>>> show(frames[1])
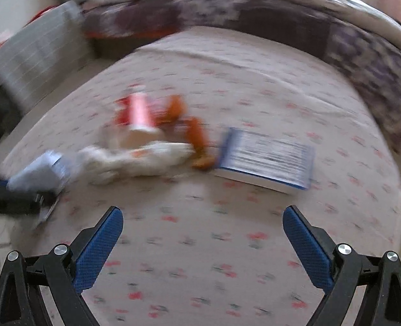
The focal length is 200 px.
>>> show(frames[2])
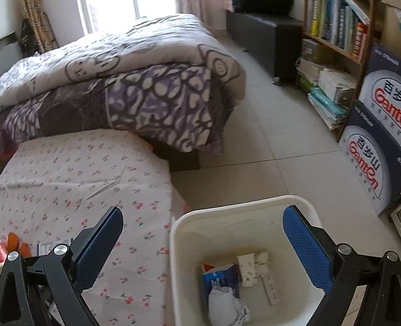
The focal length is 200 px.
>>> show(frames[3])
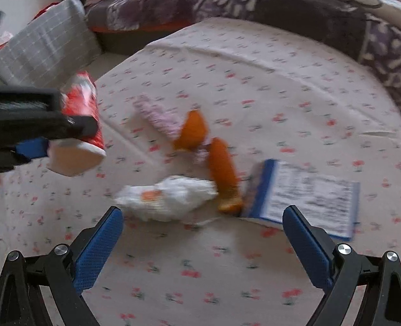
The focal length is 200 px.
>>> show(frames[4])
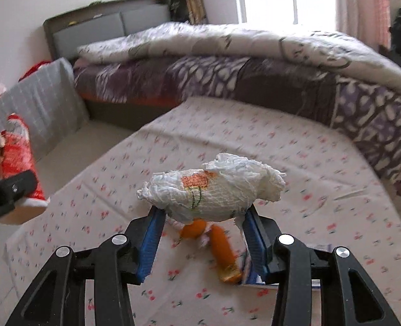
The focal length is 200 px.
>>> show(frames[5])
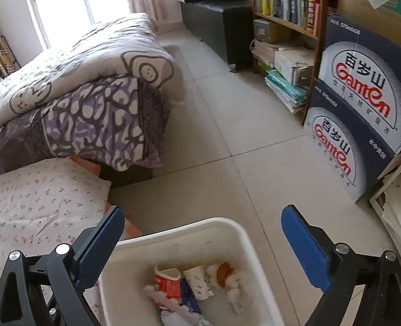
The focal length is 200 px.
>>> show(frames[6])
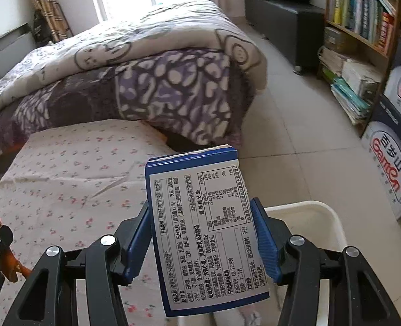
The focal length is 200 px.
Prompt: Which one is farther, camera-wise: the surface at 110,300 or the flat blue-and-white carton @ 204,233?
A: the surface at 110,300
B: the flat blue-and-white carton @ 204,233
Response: B

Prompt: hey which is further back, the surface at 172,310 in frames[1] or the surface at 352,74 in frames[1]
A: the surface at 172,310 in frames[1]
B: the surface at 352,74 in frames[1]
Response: B

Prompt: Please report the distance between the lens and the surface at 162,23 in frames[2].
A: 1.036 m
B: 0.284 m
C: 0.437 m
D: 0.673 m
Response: A

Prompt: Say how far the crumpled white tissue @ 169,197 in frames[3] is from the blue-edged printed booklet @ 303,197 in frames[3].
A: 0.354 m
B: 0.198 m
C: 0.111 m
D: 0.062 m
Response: C

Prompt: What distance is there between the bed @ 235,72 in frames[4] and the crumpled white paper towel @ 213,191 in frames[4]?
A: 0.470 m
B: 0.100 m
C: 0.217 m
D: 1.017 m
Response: A

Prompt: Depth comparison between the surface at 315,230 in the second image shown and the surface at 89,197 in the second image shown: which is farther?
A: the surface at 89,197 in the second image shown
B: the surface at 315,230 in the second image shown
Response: A

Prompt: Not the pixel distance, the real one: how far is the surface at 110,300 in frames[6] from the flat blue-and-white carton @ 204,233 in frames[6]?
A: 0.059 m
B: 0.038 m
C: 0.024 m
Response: A

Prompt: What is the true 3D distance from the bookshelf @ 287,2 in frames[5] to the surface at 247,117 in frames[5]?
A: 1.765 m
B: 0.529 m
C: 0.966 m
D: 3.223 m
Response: B

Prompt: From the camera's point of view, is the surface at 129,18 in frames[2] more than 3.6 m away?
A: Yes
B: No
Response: B

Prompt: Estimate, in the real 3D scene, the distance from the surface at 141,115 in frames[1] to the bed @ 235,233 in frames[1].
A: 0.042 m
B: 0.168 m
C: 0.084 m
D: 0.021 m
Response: B

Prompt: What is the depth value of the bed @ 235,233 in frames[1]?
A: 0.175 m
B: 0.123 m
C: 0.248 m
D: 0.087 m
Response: A

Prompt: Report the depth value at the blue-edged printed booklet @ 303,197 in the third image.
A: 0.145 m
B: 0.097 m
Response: A

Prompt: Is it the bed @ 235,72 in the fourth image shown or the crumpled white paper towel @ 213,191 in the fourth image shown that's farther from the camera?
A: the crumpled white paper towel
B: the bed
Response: B

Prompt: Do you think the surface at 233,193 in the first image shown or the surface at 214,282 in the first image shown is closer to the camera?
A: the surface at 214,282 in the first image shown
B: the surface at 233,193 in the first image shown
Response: A

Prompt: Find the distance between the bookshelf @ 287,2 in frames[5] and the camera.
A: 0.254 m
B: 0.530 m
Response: B

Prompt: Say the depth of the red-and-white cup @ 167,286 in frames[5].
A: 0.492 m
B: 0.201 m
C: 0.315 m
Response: C

